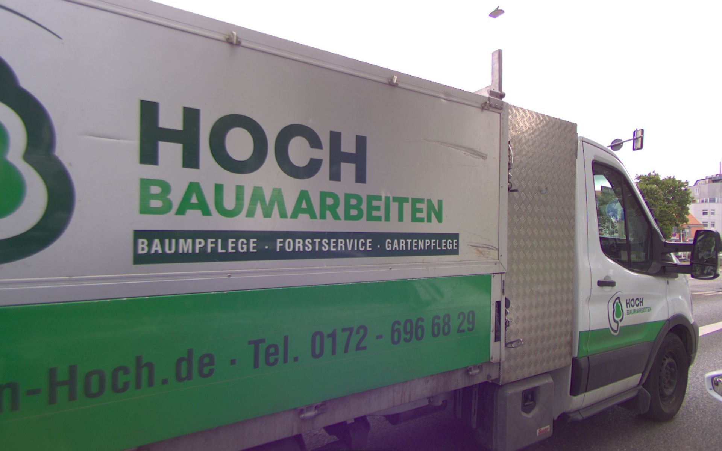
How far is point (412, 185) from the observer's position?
169 centimetres

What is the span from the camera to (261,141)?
1.16m

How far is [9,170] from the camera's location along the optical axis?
3.40ft

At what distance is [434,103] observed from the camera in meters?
1.73

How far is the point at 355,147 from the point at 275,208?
39cm

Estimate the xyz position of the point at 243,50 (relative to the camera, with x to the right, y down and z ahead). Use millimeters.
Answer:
(-375, -532, 1156)

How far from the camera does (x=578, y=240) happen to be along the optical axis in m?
2.63

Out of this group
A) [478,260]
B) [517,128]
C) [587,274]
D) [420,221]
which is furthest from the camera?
[587,274]

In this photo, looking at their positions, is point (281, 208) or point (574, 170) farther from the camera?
point (574, 170)

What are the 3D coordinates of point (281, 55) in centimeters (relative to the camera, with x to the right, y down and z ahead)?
(-27, -54, 120)

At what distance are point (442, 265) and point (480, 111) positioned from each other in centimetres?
88

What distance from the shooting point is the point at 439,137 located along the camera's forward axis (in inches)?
67.8

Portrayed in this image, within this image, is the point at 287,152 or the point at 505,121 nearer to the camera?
the point at 287,152

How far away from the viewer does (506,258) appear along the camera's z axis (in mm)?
2041

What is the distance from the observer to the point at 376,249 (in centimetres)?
150

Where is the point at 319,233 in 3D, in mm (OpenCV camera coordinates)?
(-148, 19, 1244)

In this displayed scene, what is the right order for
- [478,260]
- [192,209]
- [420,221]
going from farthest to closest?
[478,260]
[420,221]
[192,209]

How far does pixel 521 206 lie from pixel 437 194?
56cm

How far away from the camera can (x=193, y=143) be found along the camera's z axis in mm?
1193

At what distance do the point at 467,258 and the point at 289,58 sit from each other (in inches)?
47.6

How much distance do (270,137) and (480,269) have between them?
129 centimetres

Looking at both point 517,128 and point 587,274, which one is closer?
point 517,128

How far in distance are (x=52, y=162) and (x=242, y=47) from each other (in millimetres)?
653
